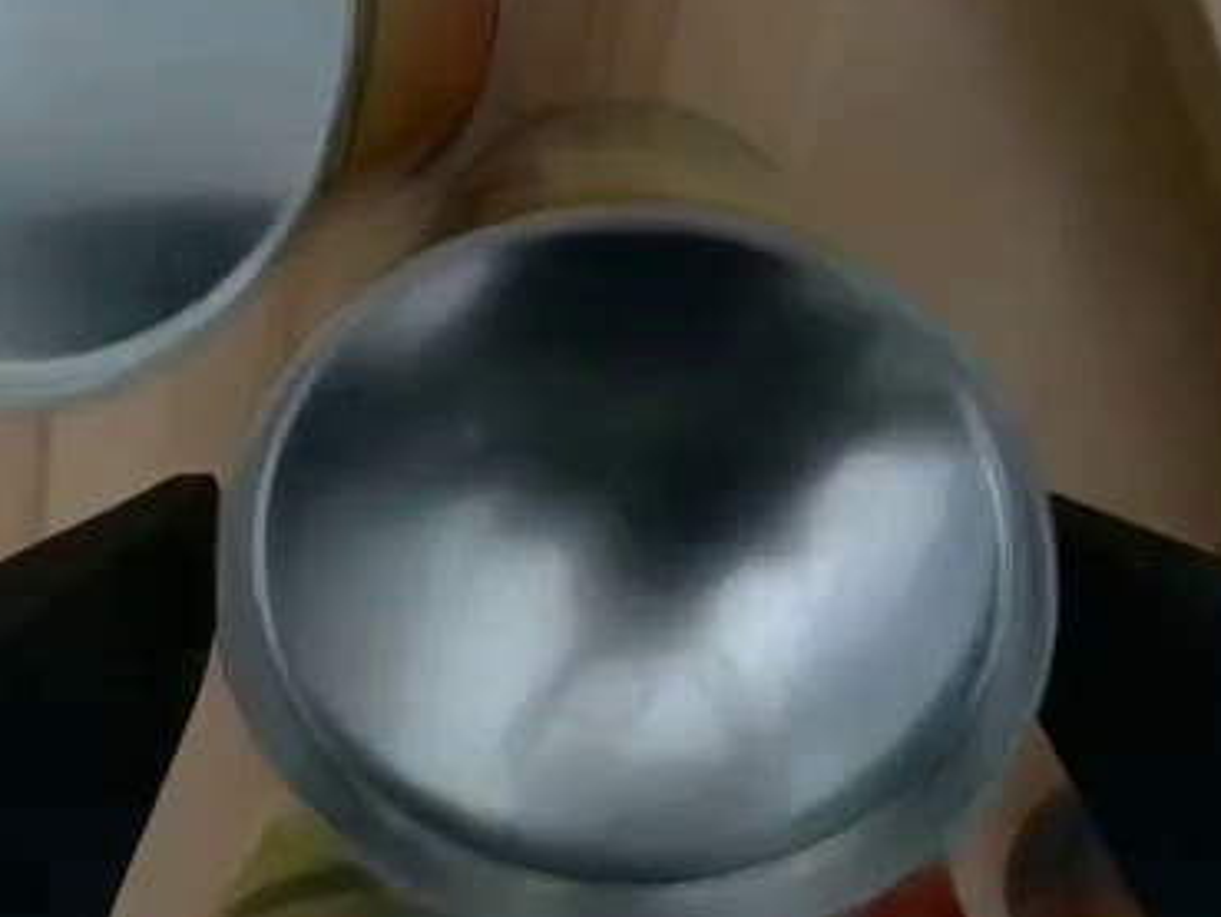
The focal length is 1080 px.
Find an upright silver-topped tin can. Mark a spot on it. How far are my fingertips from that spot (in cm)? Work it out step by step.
Where the fingertips would meet: pixel (632, 542), depth ≈ 11.0 cm
Upright silver-topped tin can: pixel (633, 561), depth ≈ 8.5 cm
Forward = object depth − fingertip depth = 8.5 − 11.0 = -2.5 cm
Right of the fingertips ≈ -0.2 cm
Down from the fingertips ≈ -0.3 cm
Distance = √(forward² + right² + down²) = √((-2.5)² + (-0.2)² + (-0.3)²) = 2.5 cm
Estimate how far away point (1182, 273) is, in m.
0.170
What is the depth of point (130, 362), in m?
0.080
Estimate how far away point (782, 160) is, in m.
0.169
